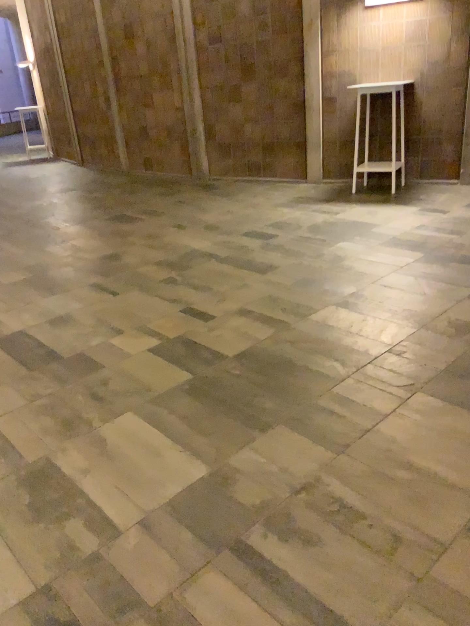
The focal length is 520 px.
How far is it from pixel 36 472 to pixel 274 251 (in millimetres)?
2882

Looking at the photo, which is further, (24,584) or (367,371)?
(367,371)

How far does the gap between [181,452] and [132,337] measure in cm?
117

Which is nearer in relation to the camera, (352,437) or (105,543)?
(105,543)

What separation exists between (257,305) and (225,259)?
107cm

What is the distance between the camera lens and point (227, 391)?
2.52 metres

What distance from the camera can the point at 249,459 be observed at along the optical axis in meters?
2.04

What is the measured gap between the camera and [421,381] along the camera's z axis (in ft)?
8.02

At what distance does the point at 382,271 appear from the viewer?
3824 millimetres

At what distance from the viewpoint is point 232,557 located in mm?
1630

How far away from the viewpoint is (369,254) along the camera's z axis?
13.9ft

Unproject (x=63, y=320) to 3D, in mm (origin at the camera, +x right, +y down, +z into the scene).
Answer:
(-1139, 95, 3482)

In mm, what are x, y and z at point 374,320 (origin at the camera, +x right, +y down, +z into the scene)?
(830, 84, 3074)

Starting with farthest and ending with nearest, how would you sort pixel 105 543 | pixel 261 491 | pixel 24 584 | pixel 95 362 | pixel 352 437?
pixel 95 362 > pixel 352 437 > pixel 261 491 > pixel 105 543 > pixel 24 584

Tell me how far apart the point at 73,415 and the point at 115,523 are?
0.75 meters

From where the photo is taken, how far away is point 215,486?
6.31 ft

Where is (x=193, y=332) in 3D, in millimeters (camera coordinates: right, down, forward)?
(-244, 159, 3135)

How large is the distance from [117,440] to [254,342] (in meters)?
1.02

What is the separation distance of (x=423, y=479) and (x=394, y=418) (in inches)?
14.9

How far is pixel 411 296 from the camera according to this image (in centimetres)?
335

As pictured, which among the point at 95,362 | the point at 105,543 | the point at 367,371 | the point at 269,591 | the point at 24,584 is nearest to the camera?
the point at 269,591

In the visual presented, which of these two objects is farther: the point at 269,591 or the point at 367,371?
the point at 367,371

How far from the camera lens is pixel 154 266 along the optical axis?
14.3ft
